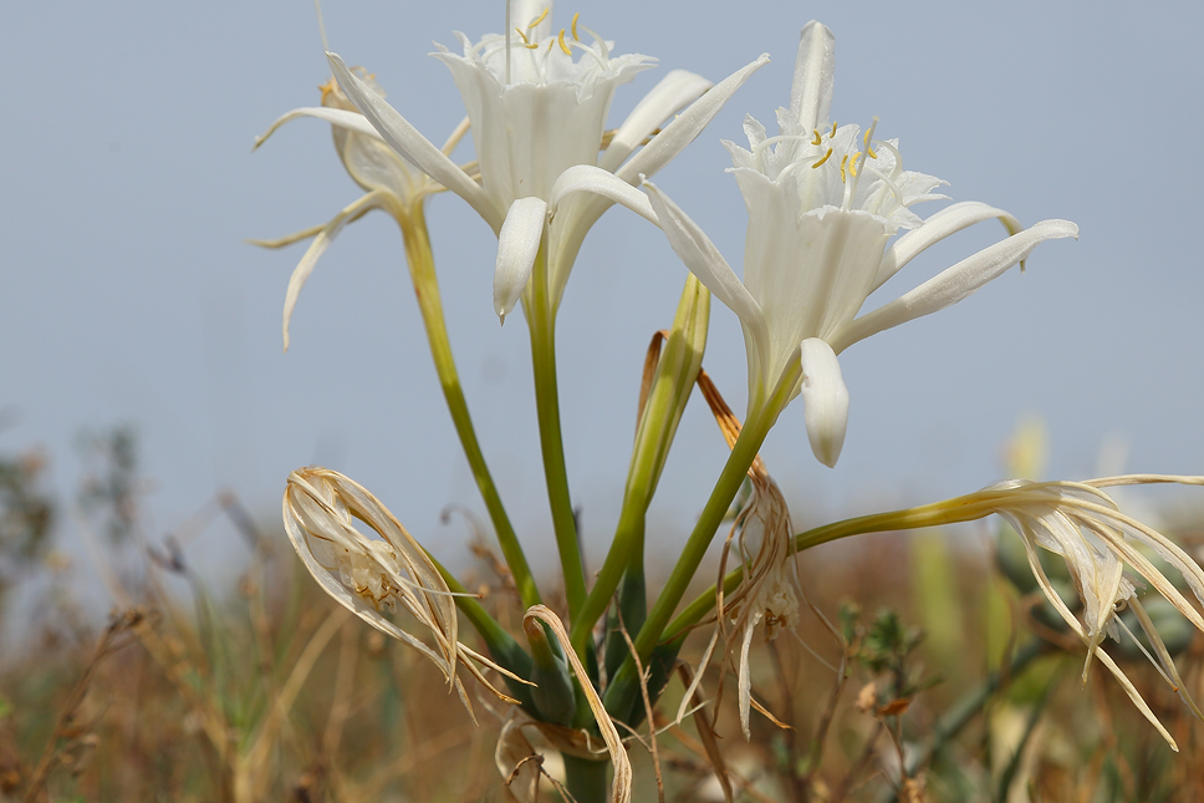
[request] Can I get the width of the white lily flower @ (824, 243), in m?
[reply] approx. 0.089 meters
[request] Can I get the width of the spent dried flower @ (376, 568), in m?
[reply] approx. 0.018 meters
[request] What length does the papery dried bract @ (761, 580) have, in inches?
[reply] approx. 2.0 inches
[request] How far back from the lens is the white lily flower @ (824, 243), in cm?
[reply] approx. 25.9 centimeters
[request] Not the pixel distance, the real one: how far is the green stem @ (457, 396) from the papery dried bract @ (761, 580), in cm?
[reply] approx. 7.6 centimeters
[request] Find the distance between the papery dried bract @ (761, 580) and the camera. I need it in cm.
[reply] approx. 27.6 centimeters
